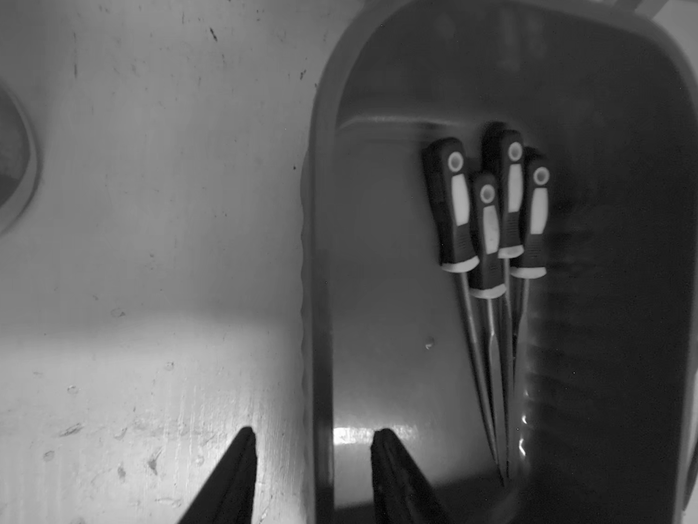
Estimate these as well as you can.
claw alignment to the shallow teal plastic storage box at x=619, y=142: Right 14.0 centimetres; up 7.3 centimetres
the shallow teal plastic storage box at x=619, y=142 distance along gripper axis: 8.9 centimetres
